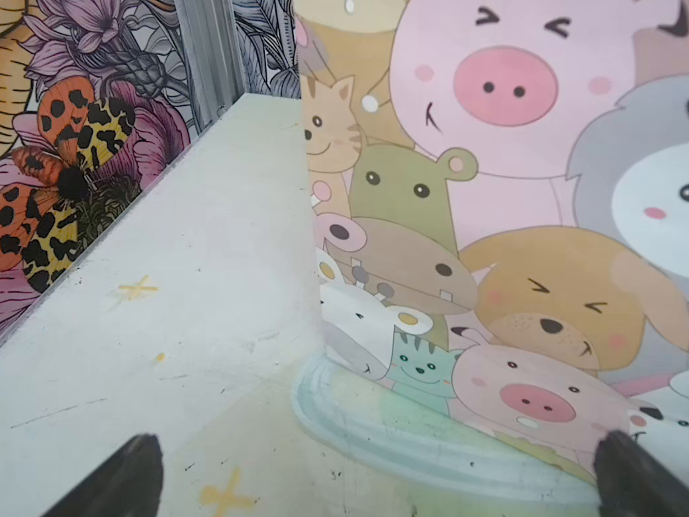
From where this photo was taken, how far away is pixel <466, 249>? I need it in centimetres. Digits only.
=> 14.3
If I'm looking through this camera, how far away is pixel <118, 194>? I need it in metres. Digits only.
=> 0.379
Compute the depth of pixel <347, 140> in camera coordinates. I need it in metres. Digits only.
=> 0.140
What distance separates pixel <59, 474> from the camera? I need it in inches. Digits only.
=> 8.3
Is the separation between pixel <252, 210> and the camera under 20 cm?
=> No
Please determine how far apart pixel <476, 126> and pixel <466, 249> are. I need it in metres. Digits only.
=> 0.041
